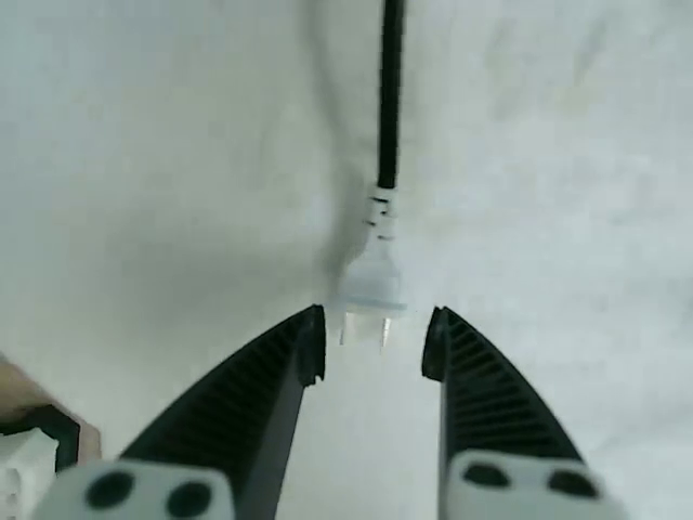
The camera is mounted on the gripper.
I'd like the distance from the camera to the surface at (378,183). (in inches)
Looks like 5.6 in.
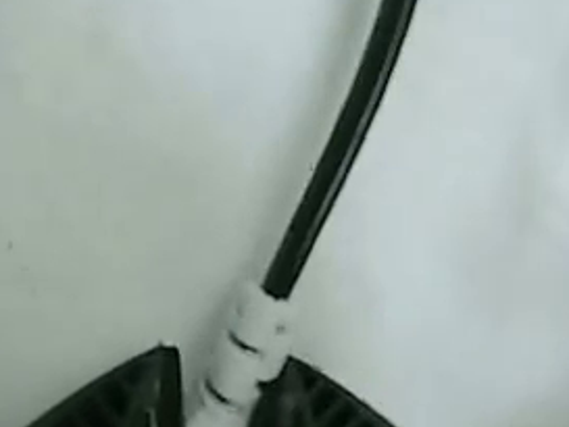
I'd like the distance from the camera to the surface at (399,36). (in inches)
Looks like 5.1 in.
